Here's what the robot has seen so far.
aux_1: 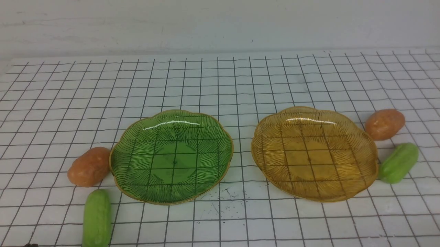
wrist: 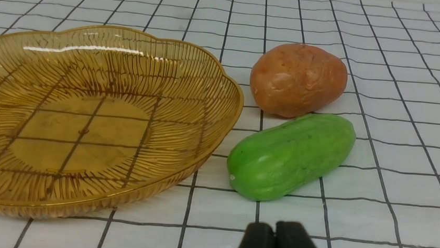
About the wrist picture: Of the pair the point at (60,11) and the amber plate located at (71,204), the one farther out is the point at (60,11).
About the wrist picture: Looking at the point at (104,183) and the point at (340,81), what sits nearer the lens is the point at (104,183).
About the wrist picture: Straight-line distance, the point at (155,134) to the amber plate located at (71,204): 0.124 m.
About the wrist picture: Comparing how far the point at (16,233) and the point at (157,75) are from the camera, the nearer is the point at (16,233).
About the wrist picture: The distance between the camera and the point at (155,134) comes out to 0.397 m.
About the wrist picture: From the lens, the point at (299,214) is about 0.323 m away.
